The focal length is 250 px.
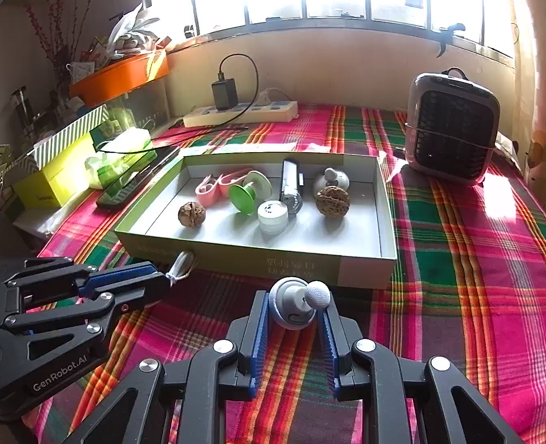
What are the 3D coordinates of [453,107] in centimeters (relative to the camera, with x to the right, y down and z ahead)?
(19.7, -13.2, 20.1)

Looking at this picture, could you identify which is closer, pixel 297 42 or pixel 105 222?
pixel 105 222

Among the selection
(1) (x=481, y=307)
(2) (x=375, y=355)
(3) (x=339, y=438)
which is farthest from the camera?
(1) (x=481, y=307)

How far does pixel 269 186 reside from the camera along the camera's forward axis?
0.805 feet

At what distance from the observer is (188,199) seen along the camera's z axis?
285 mm

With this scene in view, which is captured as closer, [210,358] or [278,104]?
[210,358]

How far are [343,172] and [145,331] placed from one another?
0.251 m

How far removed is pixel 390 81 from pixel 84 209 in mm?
651

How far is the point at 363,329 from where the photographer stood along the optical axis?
0.485ft

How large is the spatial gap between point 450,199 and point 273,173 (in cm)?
21.3

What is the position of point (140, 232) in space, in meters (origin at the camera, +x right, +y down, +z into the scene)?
(-0.141, 0.010, 0.238)

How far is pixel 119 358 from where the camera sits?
0.146 m

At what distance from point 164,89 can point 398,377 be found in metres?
0.736

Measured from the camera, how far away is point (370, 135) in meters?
0.380

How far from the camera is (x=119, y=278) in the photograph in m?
0.135

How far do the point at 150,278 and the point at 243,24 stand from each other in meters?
0.602

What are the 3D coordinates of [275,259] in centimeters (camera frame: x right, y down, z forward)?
(0.1, 2.6, 16.8)

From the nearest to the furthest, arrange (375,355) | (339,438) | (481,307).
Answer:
1. (375,355)
2. (339,438)
3. (481,307)

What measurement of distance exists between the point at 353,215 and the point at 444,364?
18.2 centimetres

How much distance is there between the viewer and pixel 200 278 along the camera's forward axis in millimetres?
198

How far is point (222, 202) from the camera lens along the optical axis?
27.1 cm

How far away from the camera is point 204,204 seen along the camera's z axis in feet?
0.876

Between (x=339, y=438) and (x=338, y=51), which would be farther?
(x=338, y=51)
